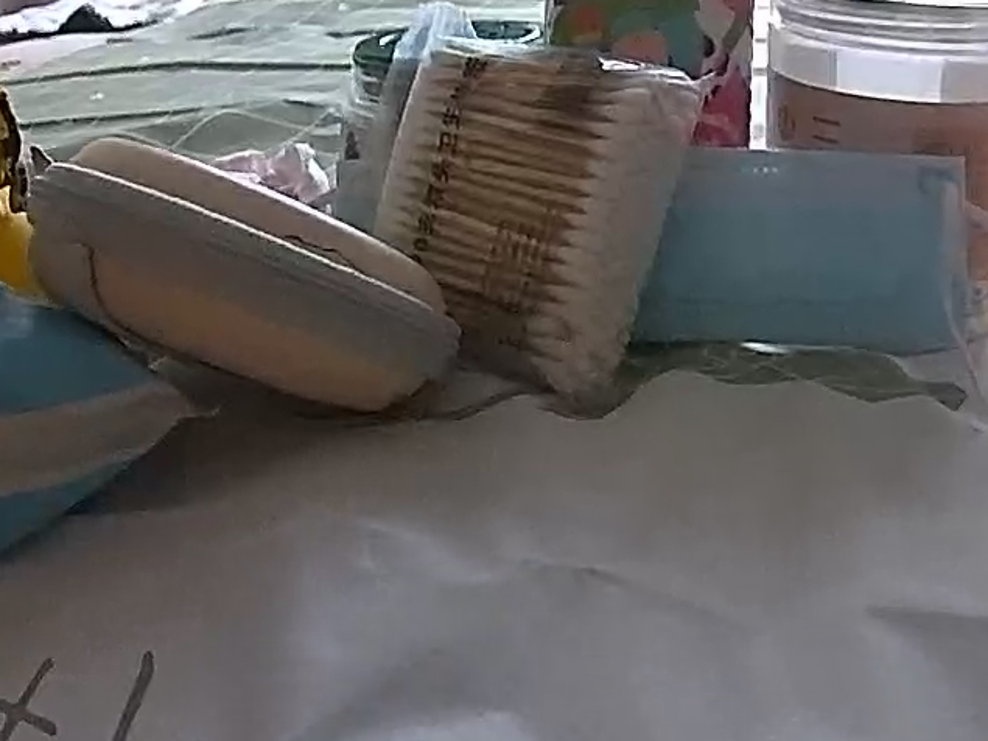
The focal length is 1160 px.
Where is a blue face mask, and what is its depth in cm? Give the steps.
Position in the image: (802, 251)
Endpoints: (798, 348), (804, 151)
Apparent size = √((804 − 798)² + (348 − 151)²) = 197 px
True size ≈ 4.9 cm
Distance = focal length × true size ÷ apparent size = 1160 × 4.9 ÷ 197 = 28.9 cm
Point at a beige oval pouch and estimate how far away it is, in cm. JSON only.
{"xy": [241, 274], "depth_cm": 21.9}
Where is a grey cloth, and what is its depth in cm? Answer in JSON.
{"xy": [630, 648], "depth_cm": 18.7}
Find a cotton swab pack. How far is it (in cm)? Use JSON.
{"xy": [522, 196], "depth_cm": 26.4}
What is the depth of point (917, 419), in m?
0.26
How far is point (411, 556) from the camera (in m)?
0.21
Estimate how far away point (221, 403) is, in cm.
25.6
